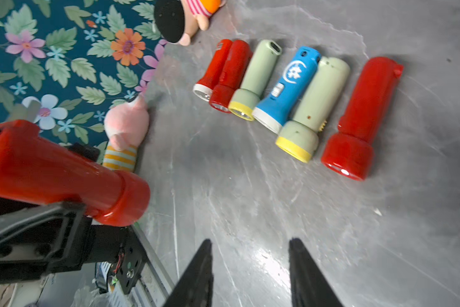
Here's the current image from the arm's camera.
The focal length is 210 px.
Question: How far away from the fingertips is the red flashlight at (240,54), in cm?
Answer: Roughly 32.7 centimetres.

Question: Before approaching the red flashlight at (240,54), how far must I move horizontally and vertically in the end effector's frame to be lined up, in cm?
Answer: Left 1.1 centimetres; up 3.1 centimetres.

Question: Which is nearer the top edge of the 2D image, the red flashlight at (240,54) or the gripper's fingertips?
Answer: The red flashlight at (240,54).

